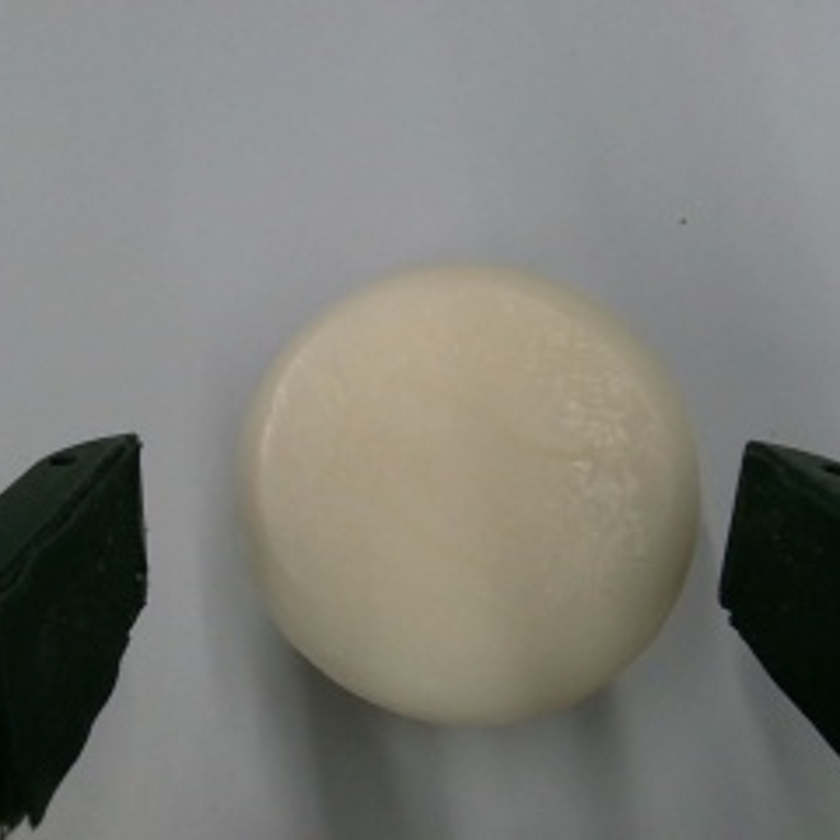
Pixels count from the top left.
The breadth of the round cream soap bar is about 5.9cm.
